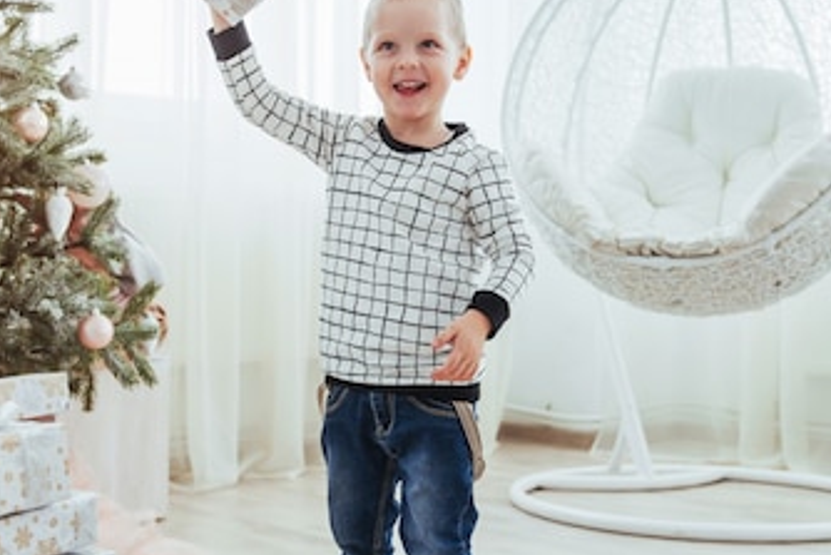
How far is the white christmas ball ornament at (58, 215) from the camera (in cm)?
210.4
